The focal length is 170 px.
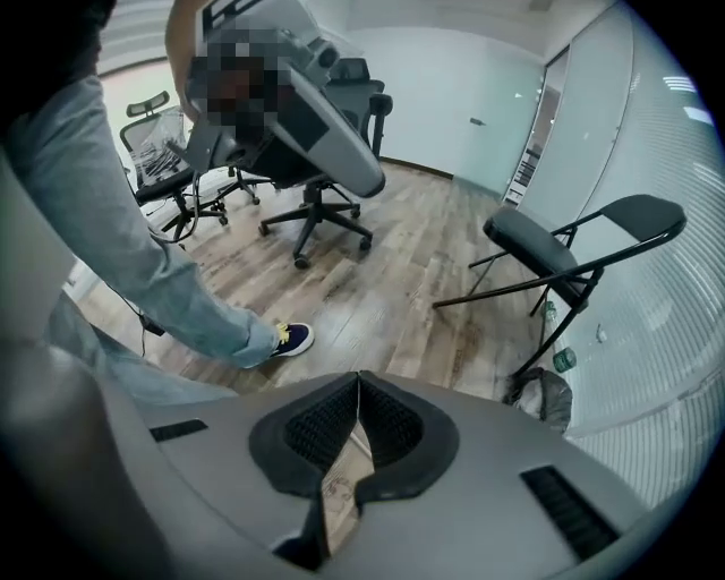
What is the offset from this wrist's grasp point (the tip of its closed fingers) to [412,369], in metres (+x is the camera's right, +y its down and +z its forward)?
(0.183, 0.220, 0.420)

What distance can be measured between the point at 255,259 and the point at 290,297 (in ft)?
1.145

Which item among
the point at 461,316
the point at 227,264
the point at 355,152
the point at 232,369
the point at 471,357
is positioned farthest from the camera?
the point at 227,264

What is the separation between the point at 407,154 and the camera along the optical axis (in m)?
2.568

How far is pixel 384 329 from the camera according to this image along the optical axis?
2.044ft

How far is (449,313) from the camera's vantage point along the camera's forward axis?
691 millimetres

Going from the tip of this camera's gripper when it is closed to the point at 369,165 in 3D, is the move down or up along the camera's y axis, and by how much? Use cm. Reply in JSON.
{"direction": "up", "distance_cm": 12.3}

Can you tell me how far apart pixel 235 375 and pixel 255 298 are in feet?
1.059

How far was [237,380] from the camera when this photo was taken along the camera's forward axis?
445 millimetres

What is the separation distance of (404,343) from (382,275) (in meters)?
0.342

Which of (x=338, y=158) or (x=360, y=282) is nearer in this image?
(x=338, y=158)

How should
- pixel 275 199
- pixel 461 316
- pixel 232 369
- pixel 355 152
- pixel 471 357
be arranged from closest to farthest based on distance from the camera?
pixel 355 152
pixel 232 369
pixel 471 357
pixel 461 316
pixel 275 199

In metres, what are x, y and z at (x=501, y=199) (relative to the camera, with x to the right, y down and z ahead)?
(2.391, -1.491, 2.227)

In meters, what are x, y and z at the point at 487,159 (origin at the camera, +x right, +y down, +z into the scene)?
(2.004, -2.024, 1.937)

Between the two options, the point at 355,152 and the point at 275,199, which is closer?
the point at 355,152

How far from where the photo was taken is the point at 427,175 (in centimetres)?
250.5

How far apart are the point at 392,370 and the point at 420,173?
3.093 metres

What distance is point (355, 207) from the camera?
1091 mm

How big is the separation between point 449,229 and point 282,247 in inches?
46.87

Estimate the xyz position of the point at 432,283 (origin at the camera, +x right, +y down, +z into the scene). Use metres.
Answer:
(0.352, -0.020, 0.799)

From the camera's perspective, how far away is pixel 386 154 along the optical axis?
2.727m

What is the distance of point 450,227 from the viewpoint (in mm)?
1242

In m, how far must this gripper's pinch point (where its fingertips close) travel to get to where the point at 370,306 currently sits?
0.582

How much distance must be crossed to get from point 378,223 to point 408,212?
382mm

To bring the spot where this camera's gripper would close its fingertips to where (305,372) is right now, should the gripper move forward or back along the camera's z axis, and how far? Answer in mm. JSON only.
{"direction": "forward", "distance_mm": 389}

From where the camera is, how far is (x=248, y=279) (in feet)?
2.391
